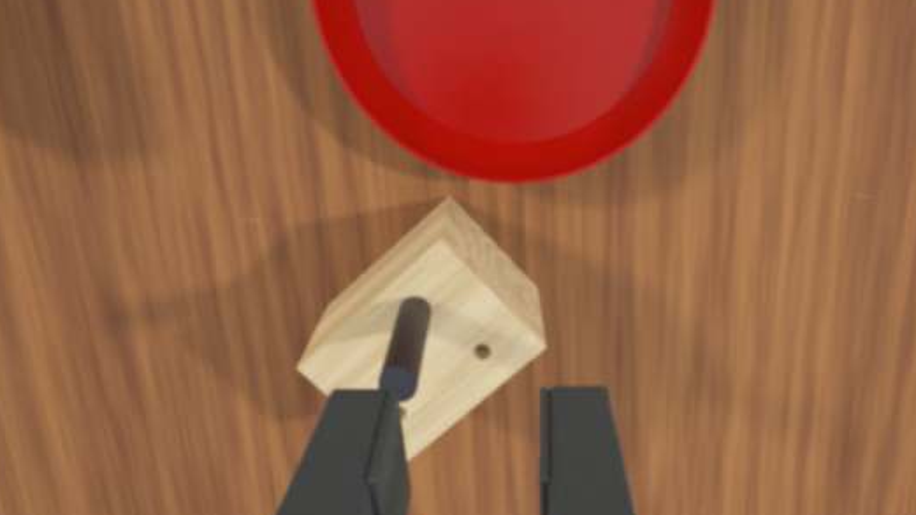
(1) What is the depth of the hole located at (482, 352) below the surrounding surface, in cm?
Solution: 0.7 cm
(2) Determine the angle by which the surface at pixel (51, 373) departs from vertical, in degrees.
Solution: 90°
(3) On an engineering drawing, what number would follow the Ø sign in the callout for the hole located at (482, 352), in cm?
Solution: 0.6 cm
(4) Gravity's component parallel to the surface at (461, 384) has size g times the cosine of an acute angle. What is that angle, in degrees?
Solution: 90°
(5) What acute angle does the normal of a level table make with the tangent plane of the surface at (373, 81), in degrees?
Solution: 36°
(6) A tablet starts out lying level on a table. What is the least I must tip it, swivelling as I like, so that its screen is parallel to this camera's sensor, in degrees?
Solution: 18°
